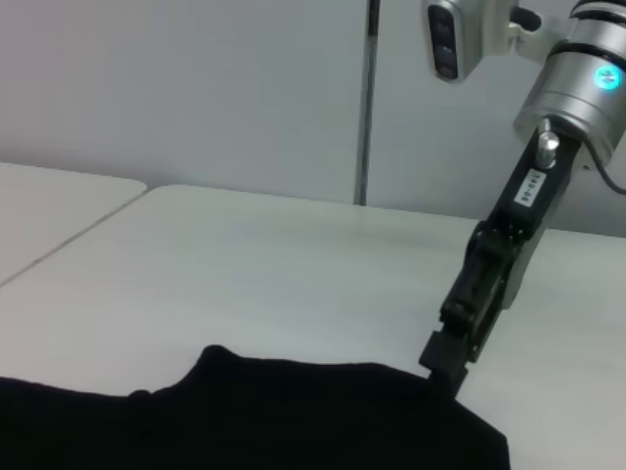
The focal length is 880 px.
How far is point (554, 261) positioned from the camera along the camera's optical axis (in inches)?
26.63

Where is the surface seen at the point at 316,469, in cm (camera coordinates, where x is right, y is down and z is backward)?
(0.2, 10.3, -39.4)

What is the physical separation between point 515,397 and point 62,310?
0.279 metres

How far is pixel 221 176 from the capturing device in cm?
80.4

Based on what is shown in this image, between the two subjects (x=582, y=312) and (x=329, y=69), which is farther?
(x=329, y=69)

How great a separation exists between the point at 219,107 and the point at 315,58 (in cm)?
9.9

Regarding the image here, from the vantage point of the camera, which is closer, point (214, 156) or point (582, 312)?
point (582, 312)

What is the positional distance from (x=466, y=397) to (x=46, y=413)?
0.216m

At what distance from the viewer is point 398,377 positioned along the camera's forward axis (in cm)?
45.7

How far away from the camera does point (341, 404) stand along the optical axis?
43.8cm

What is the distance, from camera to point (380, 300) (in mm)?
592

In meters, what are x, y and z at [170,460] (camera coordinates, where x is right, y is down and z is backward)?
(-0.063, 0.100, -0.397)

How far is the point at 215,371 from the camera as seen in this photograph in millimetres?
465

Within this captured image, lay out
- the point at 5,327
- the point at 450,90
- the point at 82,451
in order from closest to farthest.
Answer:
the point at 82,451 → the point at 5,327 → the point at 450,90

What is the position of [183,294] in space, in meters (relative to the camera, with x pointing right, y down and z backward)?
(-0.086, 0.040, -0.587)

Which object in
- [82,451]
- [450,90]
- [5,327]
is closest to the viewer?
[82,451]

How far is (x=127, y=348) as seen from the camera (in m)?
0.515

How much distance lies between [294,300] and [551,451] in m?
0.207

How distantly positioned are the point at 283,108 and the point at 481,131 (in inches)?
6.77

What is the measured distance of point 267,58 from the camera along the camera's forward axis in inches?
29.71

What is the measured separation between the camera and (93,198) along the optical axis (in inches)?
30.03

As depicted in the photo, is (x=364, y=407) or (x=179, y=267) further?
(x=179, y=267)

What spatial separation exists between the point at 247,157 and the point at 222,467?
435 mm
